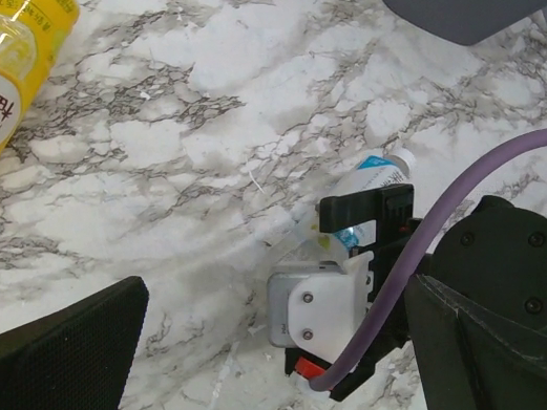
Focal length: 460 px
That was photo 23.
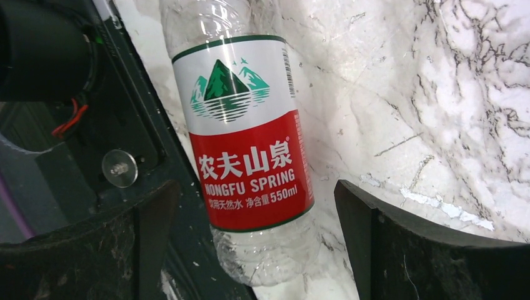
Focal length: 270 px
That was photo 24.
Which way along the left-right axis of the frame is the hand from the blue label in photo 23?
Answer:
left
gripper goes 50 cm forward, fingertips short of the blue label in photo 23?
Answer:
no
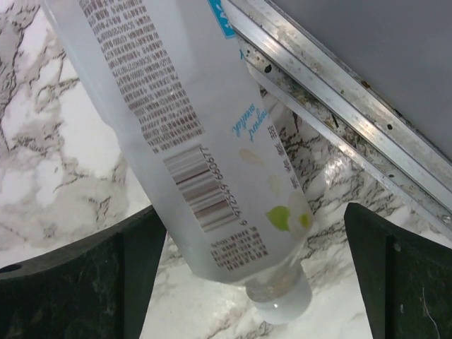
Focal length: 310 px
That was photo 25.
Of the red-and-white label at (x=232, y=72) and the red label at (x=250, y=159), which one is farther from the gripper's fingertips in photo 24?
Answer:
the red-and-white label
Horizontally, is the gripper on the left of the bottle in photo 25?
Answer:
no
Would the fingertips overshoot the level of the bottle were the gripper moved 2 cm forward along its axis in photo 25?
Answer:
yes
